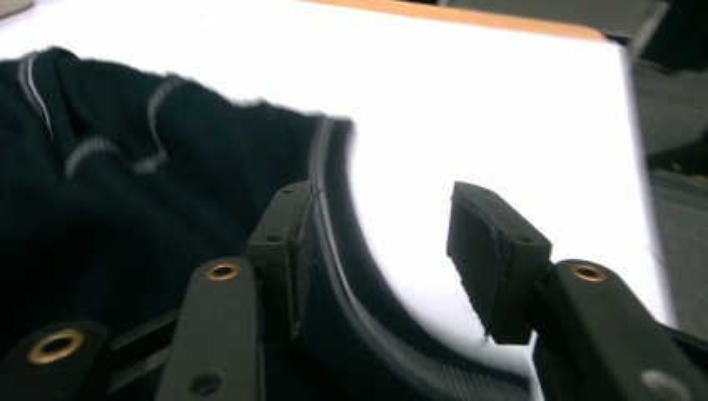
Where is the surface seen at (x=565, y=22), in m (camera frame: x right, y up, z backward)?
(0.851, 0.714, -1.446)

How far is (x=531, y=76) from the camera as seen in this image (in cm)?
30.6

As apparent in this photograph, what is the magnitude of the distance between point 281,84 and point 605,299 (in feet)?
0.924

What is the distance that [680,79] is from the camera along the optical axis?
166.9 centimetres

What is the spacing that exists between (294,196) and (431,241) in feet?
0.371

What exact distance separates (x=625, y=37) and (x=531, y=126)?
1.576 meters

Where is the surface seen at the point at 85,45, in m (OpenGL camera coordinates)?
(-0.262, 0.151, -0.353)

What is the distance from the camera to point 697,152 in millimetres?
1126

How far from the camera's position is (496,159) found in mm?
233

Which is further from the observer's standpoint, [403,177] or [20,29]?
[20,29]

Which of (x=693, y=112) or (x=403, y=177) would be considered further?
(x=693, y=112)

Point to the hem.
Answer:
(334,243)

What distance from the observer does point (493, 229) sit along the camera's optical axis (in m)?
0.080

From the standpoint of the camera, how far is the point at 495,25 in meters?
0.392

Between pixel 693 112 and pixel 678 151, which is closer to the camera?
pixel 678 151

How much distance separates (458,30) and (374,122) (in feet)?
0.600

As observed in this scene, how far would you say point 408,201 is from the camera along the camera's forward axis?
0.209 m

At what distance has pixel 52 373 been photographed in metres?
0.050
